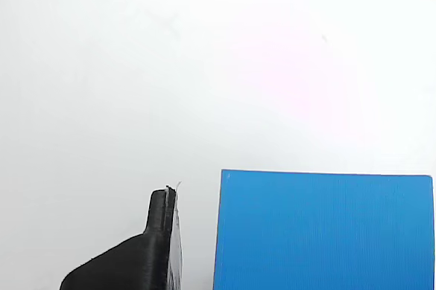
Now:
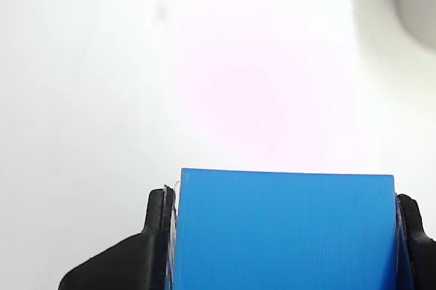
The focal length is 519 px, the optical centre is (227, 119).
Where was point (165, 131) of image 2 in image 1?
[217, 42]
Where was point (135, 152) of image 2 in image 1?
[182, 65]
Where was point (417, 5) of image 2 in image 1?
out of view
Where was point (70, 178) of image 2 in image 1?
[105, 97]
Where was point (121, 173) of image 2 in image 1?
[166, 90]
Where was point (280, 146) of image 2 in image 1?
[348, 60]
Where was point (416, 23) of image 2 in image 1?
out of view
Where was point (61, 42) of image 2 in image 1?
out of view
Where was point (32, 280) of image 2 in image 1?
[54, 220]
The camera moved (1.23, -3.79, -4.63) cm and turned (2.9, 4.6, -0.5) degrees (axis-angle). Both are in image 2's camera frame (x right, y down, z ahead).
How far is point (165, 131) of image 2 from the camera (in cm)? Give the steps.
Same point in image 1: (217, 42)
Lens distortion: small
Corrected for the turn = (217, 42) rotated by (-2.9, -4.6, 0.5) degrees = (176, 68)
Disparity in y = 68 - 131 = -63 px
Pixels from centre = 68 - 119 = -51 px
Depth = (focal length × move down - pixels from centre × move ahead) / disparity = (519 × (-3.79) - (-51) × (-4.63)) / (-63) = (-1967.01 - 236.13) / (-63) = -2203.14 / (-63) = 35.0 cm
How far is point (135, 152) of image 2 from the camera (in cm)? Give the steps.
Same point in image 1: (182, 65)
Lens distortion: small
Corrected for the turn = (182, 65) rotated by (-2.9, -4.6, 0.5) degrees = (140, 90)
Disparity in y = 90 - 152 = -62 px
Pixels from centre = 90 - 119 = -29 px
Depth = (focal length × move down - pixels from centre × move ahead) / disparity = (519 × (-3.79) - (-29) × (-4.63)) / (-62) = (-1967.01 - 134.27) / (-62) = -2101.28 / (-62) = 33.9 cm
